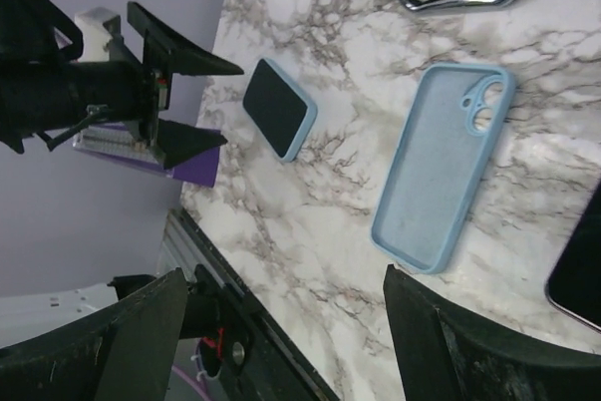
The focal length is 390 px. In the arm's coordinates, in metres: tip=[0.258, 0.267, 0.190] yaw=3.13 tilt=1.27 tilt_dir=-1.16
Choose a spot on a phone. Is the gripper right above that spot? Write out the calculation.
Phone: pixel (281, 109)
Spot straight below the gripper: (505, 286)
Gap right in the image ≈ -0.223 m
Gap up in the image ≈ 0.210 m
Image right, in the arm's axes = (cos(yaw), sin(yaw)) = (cos(3.13), sin(3.13)) = (-1.000, 0.012)
Image up, in the arm's axes = (-sin(yaw), cos(yaw)) = (-0.012, -1.000)
Move = gap right × image right + gap up × image up = -0.223 × (-1.000, 0.012) + 0.210 × (-0.012, -1.000) = (0.220, -0.213) m
New position = tip + move = (0.258, 0.267) + (0.220, -0.213) = (0.478, 0.054) m
Distance to move = √(0.220² + (-0.213)²) = 0.306 m
Lined up (within 0.02 m)? 0.306 ≥ 0.02, so no
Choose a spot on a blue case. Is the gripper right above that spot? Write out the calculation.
Blue case: pixel (443, 152)
Spot straight below the gripper: (505, 286)
Gap right in the image ≈ -0.032 m
Gap up in the image ≈ 0.101 m
Image right, in the arm's axes = (cos(yaw), sin(yaw)) = (cos(3.13), sin(3.13)) = (-1.000, 0.012)
Image up, in the arm's axes = (-sin(yaw), cos(yaw)) = (-0.012, -1.000)
Move = gap right × image right + gap up × image up = -0.032 × (-1.000, 0.012) + 0.101 × (-0.012, -1.000) = (0.031, -0.101) m
New position = tip + move = (0.258, 0.267) + (0.031, -0.101) = (0.289, 0.166) m
Distance to move = √(0.031² + (-0.101)²) = 0.106 m
Lined up (within 0.02 m)? 0.106 ≥ 0.02, so no
